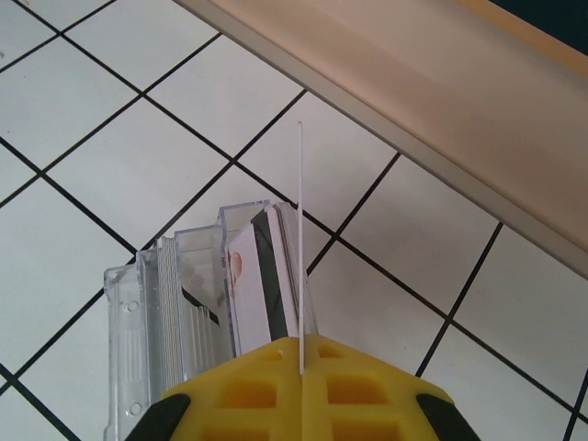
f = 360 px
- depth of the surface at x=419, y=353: 246 mm
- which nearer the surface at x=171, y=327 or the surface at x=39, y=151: the surface at x=171, y=327
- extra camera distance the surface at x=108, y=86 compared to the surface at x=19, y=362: 83 mm
